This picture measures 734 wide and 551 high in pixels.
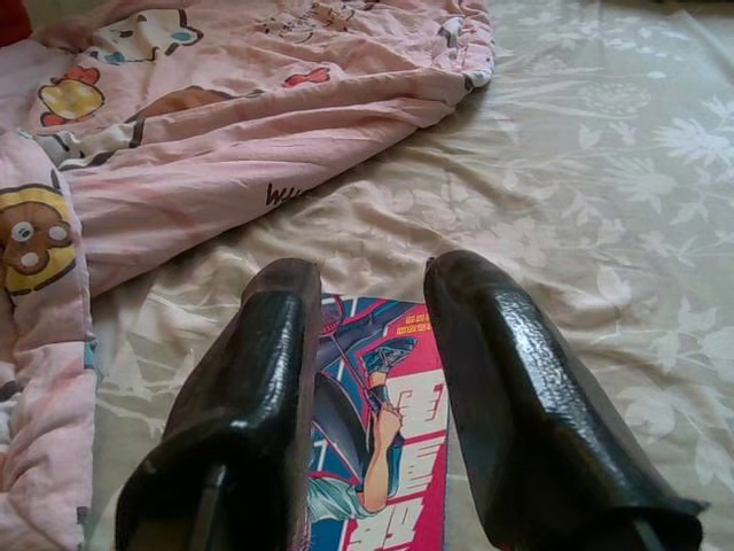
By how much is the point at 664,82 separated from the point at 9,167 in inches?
28.81

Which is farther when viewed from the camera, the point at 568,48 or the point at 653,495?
the point at 568,48

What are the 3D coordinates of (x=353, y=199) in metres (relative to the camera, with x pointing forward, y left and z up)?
(0.443, 0.009, 0.071)

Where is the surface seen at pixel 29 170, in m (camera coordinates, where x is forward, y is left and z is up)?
(0.333, 0.243, 0.075)

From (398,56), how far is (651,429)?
506 millimetres

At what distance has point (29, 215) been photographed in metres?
0.314

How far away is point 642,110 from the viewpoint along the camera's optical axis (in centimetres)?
55.4

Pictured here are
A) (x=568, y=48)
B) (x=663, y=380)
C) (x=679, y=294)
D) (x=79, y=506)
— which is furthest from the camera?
(x=568, y=48)

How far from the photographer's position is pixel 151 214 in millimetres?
365

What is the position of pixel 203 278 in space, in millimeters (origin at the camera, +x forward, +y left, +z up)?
(373, 130, -5)

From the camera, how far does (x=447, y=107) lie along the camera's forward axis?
1.724 feet

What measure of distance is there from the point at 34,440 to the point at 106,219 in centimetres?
16.1

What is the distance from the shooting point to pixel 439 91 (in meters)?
0.515

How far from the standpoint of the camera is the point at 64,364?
0.305 metres

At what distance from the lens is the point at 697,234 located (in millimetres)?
406

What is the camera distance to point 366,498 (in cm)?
25.2

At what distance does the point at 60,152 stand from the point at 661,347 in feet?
1.802

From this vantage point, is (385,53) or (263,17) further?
(263,17)

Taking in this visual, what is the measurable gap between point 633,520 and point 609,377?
289 millimetres

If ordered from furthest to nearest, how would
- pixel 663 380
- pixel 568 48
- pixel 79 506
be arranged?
1. pixel 568 48
2. pixel 663 380
3. pixel 79 506

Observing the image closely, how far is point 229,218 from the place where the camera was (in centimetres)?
39.5

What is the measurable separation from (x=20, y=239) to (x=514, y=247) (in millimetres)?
375

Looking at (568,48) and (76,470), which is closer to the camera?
(76,470)
